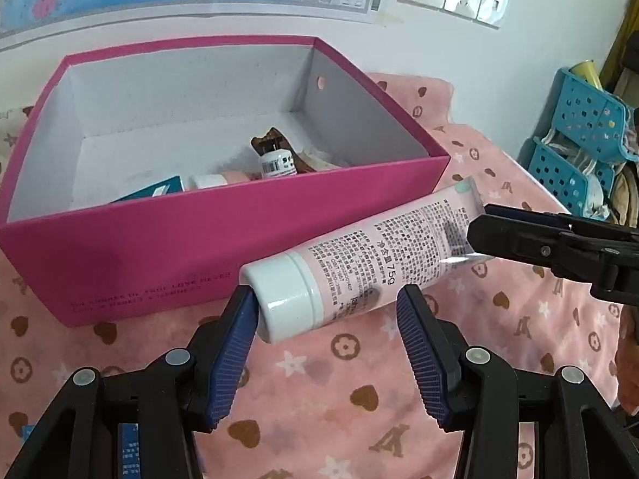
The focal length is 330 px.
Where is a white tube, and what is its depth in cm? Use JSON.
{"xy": [355, 269], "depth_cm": 12.9}
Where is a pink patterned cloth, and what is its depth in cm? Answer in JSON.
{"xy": [328, 440], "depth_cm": 16.4}
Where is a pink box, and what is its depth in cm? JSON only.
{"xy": [124, 119], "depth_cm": 32.1}
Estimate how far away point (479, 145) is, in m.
0.483
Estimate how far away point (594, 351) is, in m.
0.229
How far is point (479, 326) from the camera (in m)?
0.242
